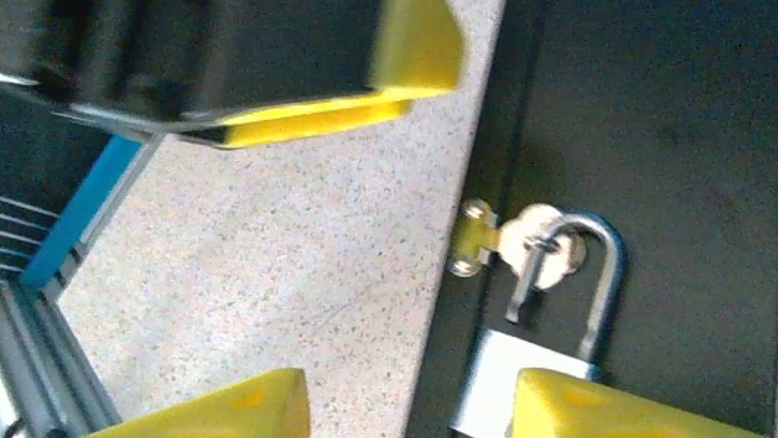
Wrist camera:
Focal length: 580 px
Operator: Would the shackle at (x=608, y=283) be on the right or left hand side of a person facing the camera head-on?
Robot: left
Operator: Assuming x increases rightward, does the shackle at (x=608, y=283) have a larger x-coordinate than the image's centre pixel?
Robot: yes
